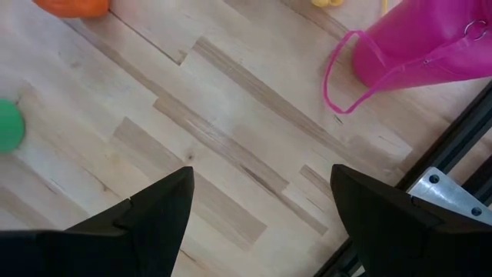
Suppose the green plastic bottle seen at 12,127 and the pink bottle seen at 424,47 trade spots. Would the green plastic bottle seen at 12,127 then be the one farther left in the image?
no

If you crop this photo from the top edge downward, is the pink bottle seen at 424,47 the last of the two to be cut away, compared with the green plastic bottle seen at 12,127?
no

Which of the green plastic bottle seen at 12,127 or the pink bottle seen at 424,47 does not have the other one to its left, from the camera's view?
the green plastic bottle

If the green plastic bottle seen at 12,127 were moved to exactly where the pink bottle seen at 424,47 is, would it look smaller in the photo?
no

